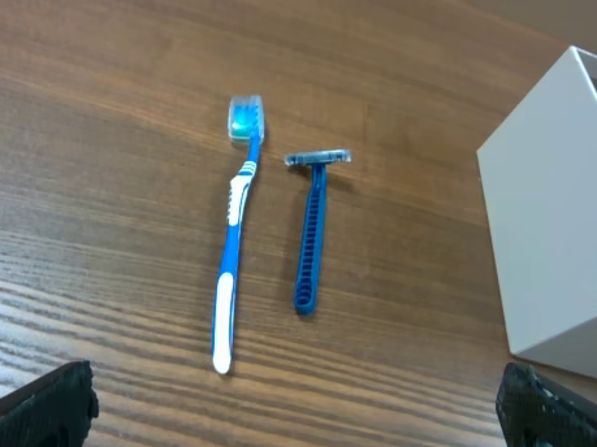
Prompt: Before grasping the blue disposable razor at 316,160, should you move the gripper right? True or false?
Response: True

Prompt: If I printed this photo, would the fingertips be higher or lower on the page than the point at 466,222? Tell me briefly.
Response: In the photo, the fingertips appear lower than the point at 466,222.

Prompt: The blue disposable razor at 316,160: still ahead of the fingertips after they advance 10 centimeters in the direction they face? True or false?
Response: True

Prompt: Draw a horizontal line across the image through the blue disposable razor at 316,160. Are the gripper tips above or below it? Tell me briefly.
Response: The gripper tips appear below the blue disposable razor at 316,160 in the image.

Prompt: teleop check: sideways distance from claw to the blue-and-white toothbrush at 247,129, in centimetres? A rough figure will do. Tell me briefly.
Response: That's 3 centimeters left.

